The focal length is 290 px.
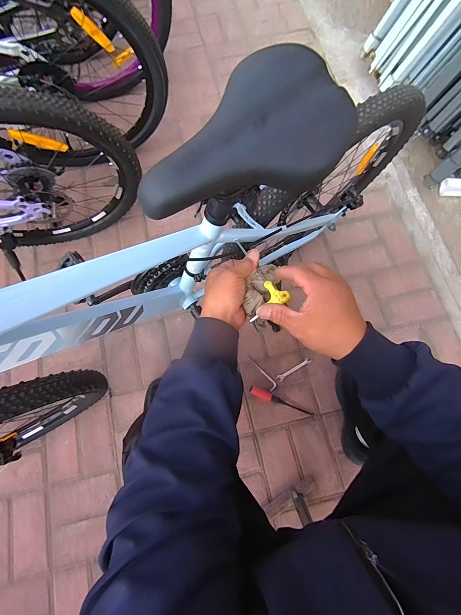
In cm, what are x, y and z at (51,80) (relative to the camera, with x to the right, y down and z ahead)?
(-42.2, -53.4, 67.9)

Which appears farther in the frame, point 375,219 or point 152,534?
point 375,219

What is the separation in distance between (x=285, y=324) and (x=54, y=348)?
1.011 ft

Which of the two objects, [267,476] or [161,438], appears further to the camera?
[267,476]

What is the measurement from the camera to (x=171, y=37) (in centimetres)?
119.3

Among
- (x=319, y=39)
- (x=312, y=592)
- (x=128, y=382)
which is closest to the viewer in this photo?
(x=312, y=592)

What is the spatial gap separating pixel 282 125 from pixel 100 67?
1128mm

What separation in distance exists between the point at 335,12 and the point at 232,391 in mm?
1670

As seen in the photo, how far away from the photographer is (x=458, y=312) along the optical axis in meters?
0.92

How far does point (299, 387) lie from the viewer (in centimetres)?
86.7

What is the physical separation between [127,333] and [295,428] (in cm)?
58.8

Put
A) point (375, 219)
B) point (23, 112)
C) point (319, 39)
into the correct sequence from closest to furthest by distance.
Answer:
1. point (23, 112)
2. point (375, 219)
3. point (319, 39)

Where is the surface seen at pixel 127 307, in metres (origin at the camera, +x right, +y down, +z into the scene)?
(-0.170, 0.000, 0.474)

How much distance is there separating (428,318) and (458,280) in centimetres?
18.0

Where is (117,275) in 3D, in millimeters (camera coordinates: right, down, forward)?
(-163, -46, 414)

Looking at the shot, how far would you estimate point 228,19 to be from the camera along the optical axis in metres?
1.23

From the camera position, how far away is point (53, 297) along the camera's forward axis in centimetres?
35.7

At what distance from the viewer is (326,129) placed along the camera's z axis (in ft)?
0.95

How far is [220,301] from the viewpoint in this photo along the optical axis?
1.327ft

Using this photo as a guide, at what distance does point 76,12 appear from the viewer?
0.61 metres

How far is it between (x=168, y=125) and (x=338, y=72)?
2.326 feet

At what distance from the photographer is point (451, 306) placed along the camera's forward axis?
3.047ft

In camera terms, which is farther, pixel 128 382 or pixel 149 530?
pixel 128 382
